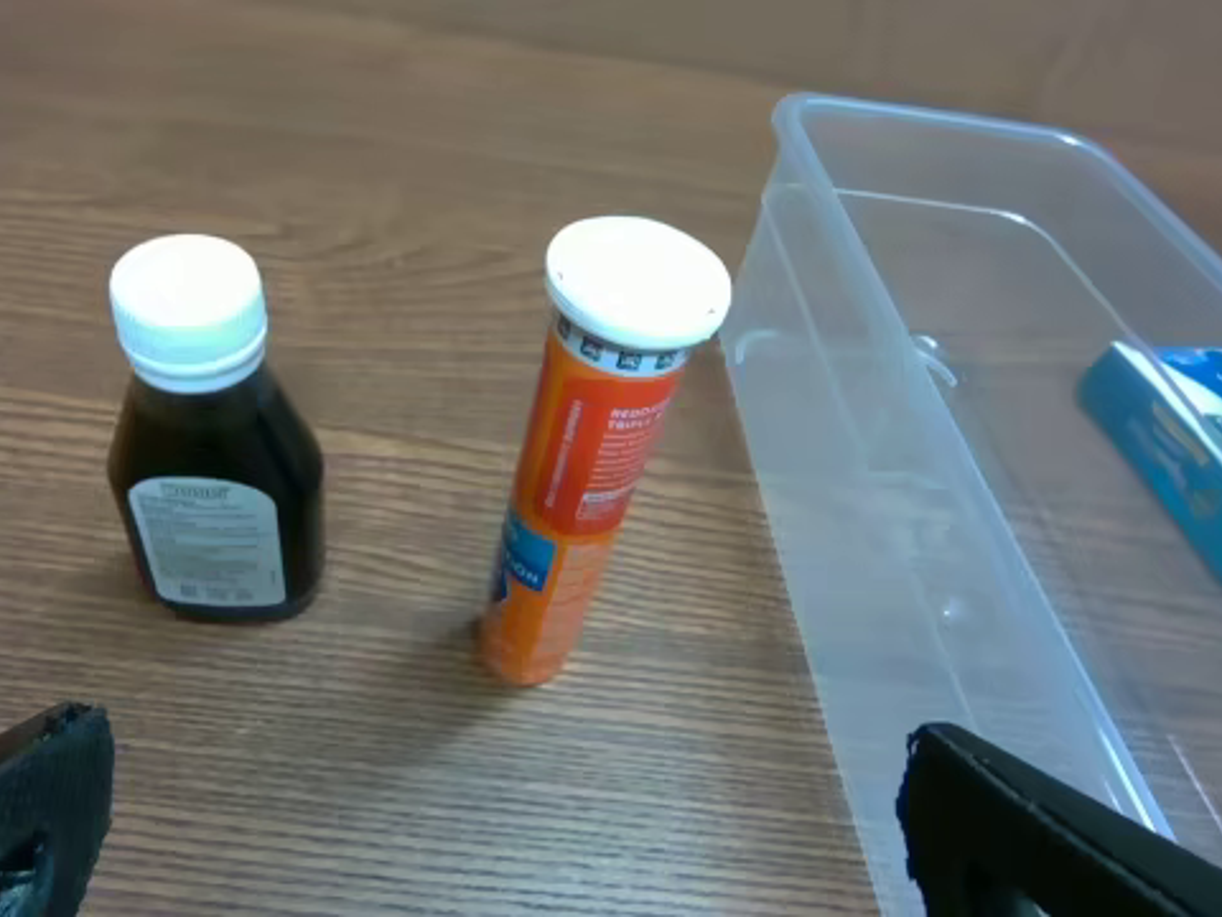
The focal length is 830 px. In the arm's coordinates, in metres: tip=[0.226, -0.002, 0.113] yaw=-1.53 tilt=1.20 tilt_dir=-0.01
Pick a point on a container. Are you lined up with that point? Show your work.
Container: pixel (1019, 612)
Spot straight below the gripper: below the image
Gap right in the image ≈ 0.109 m
Gap up in the image ≈ 0.050 m
Image right, in the arm's axes = (cos(yaw), sin(yaw)) = (cos(-1.53), sin(-1.53)) = (0.041, -0.999)
Image up, in the arm's axes = (-sin(yaw), cos(yaw)) = (0.999, 0.041)
Move = gap right × image right + gap up × image up = 0.109 × (0.041, -0.999) + 0.050 × (0.999, 0.041) = (0.054, -0.107) m
New position = tip + move = (0.226, -0.002) + (0.054, -0.107) = (0.280, -0.109) m
Length of the move = √(0.054² + (-0.107)²) = 0.120 m
Lined up (within 0.02 m)? 0.120 ≥ 0.02, so no
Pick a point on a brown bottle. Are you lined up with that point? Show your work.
Brown bottle: pixel (215, 454)
Spot straight below the gripper: below the image
Gap right in the image ≈ -0.058 m
Gap up in the image ≈ 0.086 m
Image right, in the arm's axes = (cos(yaw), sin(yaw)) = (cos(-1.53), sin(-1.53)) = (0.041, -0.999)
Image up, in the arm's axes = (-sin(yaw), cos(yaw)) = (0.999, 0.041)
Move = gap right × image right + gap up × image up = -0.058 × (0.041, -0.999) + 0.086 × (0.999, 0.041) = (0.084, 0.061) m
New position = tip + move = (0.226, -0.002) + (0.084, 0.061) = (0.310, 0.059) m
Length of the move = √(0.084² + 0.061²) = 0.104 m
Lined up (within 0.02 m)? 0.104 ≥ 0.02, so no
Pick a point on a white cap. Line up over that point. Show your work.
White cap: pixel (187, 289)
Spot straight below the gripper: below the image
Gap right in the image ≈ -0.062 m
Gap up in the image ≈ 0.097 m
Image right, in the arm's axes = (cos(yaw), sin(yaw)) = (cos(-1.53), sin(-1.53)) = (0.041, -0.999)
Image up, in the arm's axes = (-sin(yaw), cos(yaw)) = (0.999, 0.041)
Move = gap right × image right + gap up × image up = -0.062 × (0.041, -0.999) + 0.097 × (0.999, 0.041) = (0.094, 0.066) m
New position = tip + move = (0.226, -0.002) + (0.094, 0.066) = (0.320, 0.064) m
Length of the move = √(0.094² + 0.066²) = 0.115 m
Lined up before the move (within 0.02 m)? 0.115 ≥ 0.02, so no
